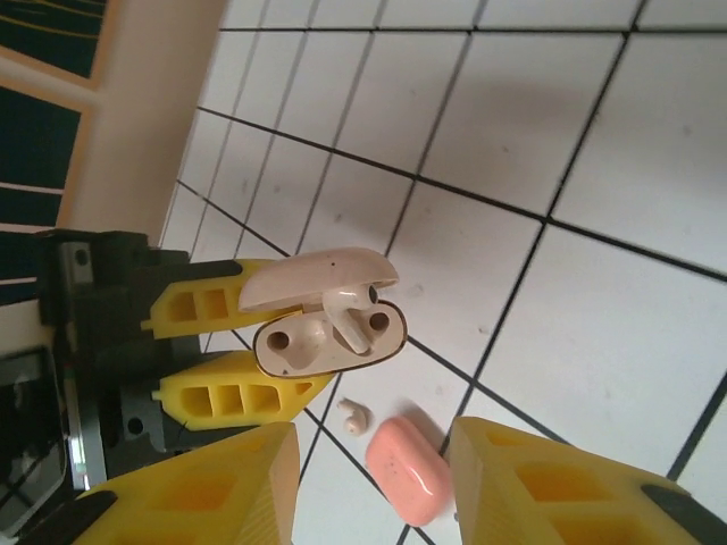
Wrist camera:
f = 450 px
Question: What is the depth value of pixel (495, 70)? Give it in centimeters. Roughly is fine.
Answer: Around 27 centimetres.

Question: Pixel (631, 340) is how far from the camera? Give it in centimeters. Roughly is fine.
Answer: Around 21 centimetres.

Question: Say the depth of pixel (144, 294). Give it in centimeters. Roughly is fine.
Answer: Around 16 centimetres.

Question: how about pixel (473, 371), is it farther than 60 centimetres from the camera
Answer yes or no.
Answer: No.

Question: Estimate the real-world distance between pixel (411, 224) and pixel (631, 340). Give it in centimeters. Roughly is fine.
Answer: Around 15 centimetres.

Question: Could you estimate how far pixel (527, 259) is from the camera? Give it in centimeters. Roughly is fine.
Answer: Around 25 centimetres.

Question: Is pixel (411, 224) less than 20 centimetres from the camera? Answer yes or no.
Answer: No.

